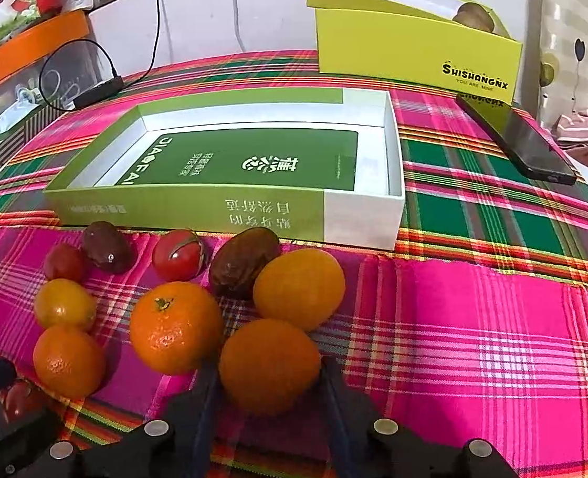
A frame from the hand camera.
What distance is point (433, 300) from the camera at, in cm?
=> I'd say 14.5cm.
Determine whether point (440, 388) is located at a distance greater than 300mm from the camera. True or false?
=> False.
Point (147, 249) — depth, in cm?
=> About 18.3cm.
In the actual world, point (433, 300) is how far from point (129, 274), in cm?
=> About 16.7cm.
